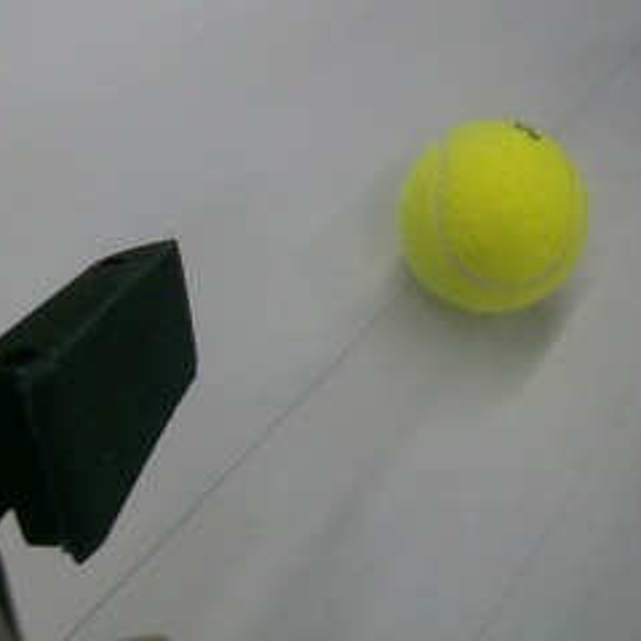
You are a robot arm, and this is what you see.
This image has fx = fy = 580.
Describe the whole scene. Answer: A bright yellow-green tennis ball rests on a smooth, light grey surface crossed by thin diagonal lines. A dark, angular gripper part comes in from the left edge. Soft shadows fall on the surface around the ball.
From this photo, how wide is the ball @ (495, 215) (cm)? Answer: 6.2cm
Work out how far the ball @ (495, 215) is from the camera's viewpoint. Measure in cm. Answer: 17.7cm
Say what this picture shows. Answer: A yellow-green tennis ball sits on a pale grey surface, with a dark gripper part at the left.
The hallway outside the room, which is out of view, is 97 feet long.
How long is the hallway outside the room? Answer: 97 feet
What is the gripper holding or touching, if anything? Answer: It doesn't appear to be holding or touching anything.
